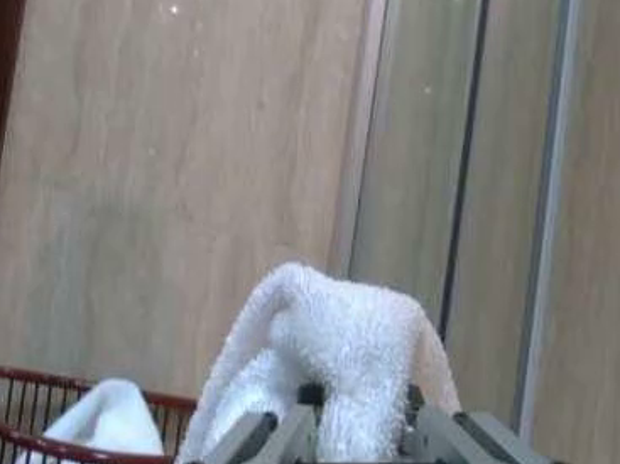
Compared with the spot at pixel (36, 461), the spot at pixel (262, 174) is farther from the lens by 25 centimeters.
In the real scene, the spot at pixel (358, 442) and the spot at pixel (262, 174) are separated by 71 centimeters, point to point.
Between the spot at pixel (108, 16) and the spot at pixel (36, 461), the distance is 48 centimeters.
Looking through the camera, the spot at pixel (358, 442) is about 17 centimeters away.
